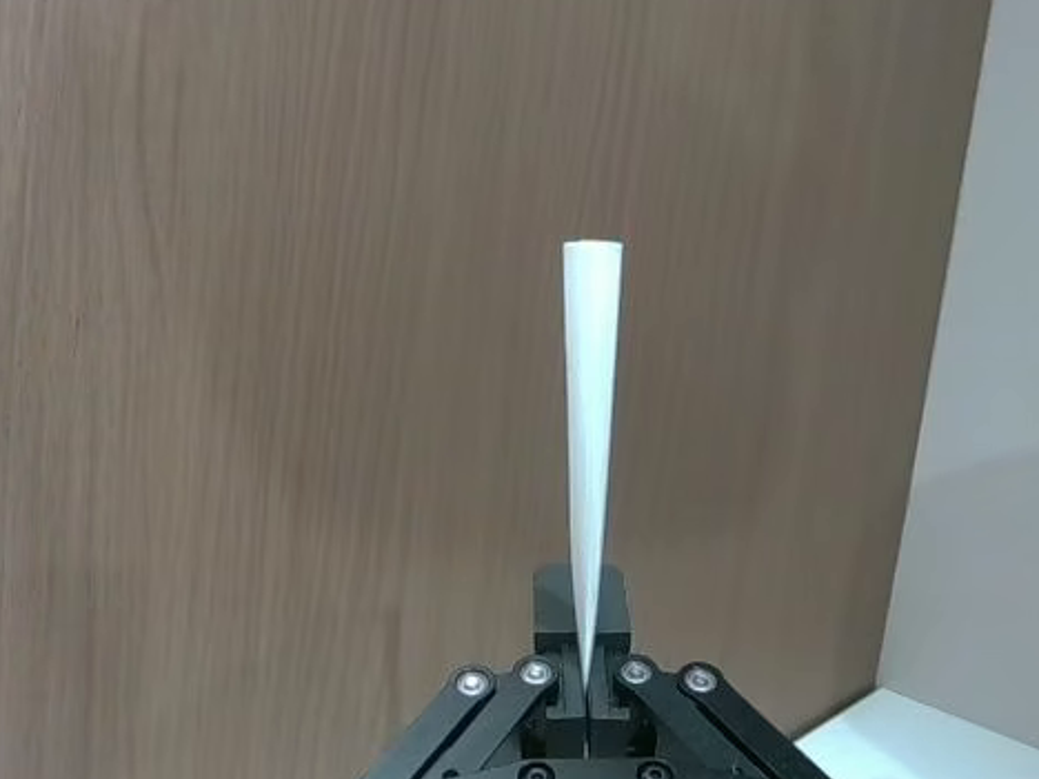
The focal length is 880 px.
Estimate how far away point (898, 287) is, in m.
0.660
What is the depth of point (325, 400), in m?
0.311
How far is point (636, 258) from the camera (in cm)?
42.2
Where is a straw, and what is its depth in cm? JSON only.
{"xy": [591, 440], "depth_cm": 15.5}
